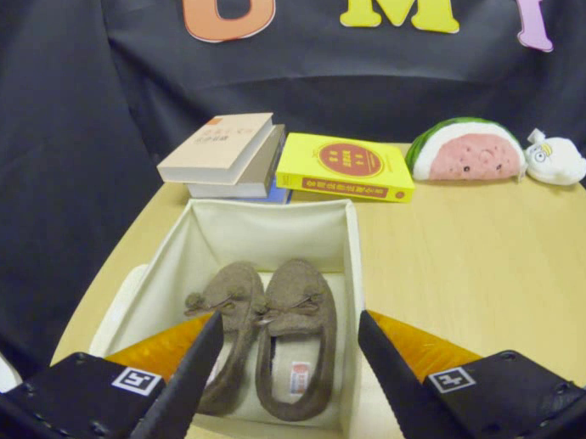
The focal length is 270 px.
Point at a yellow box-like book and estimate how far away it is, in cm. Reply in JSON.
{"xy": [330, 165], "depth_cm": 51.8}
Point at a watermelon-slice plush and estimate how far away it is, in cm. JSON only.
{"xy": [466, 150], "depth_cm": 48.1}
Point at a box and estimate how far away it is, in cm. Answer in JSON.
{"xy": [225, 231], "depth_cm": 31.3}
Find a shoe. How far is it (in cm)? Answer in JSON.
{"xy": [296, 309], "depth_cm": 26.9}
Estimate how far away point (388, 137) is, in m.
0.816
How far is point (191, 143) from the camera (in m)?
0.552
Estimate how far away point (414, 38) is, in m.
0.605
